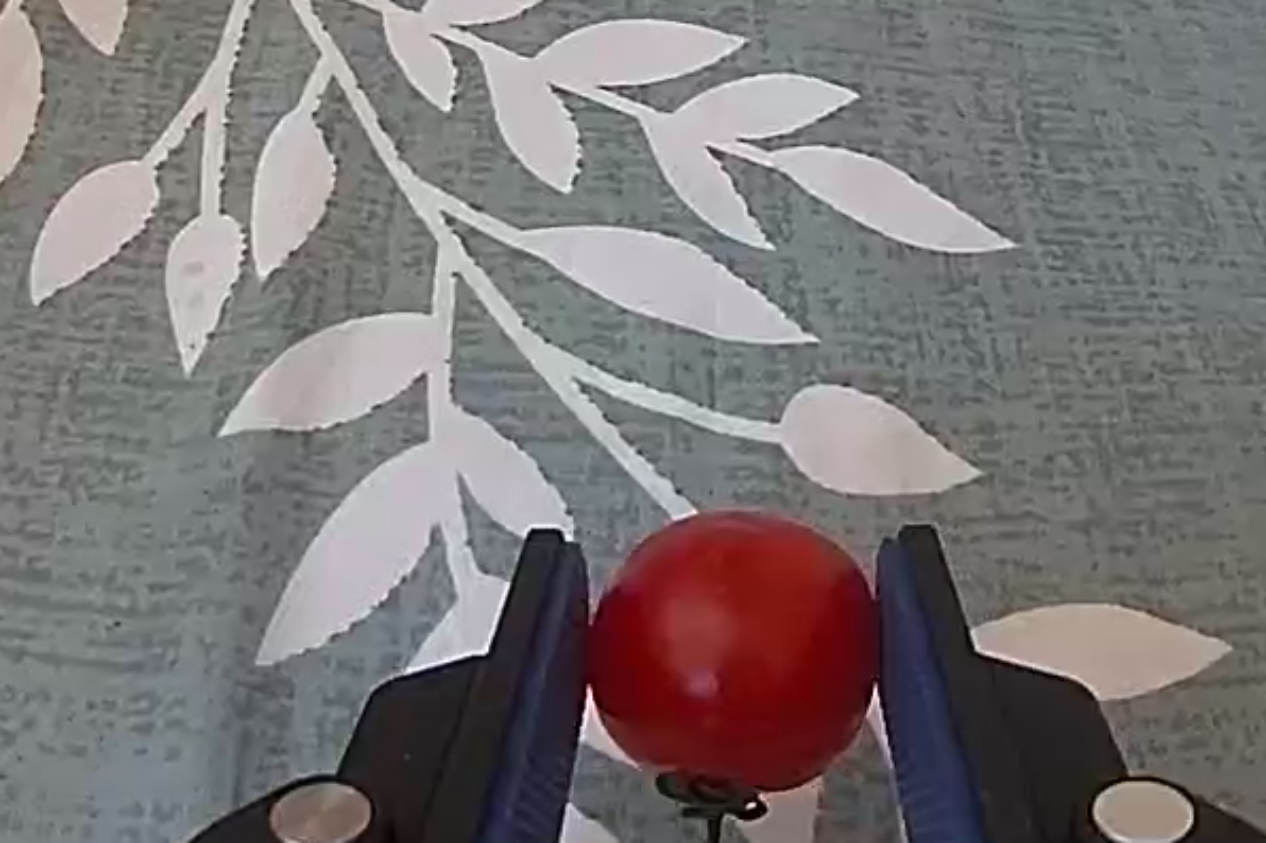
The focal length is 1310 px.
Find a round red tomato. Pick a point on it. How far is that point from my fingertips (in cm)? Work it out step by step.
Where the fingertips would meet: at (727, 575), depth ≈ 13.1 cm
Round red tomato: at (729, 650), depth ≈ 11.4 cm
Forward = object depth − fingertip depth = 11.4 − 13.1 = -1.7 cm
Right of the fingertips ≈ 0.0 cm
Down from the fingertips ≈ 0.3 cm
Distance = √(forward² + right² + down²) = √((-1.7)² + 0.0² + 0.3²) = 1.7 cm
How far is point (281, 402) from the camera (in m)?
0.175
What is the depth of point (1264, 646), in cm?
17.1
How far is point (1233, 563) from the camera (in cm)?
18.1
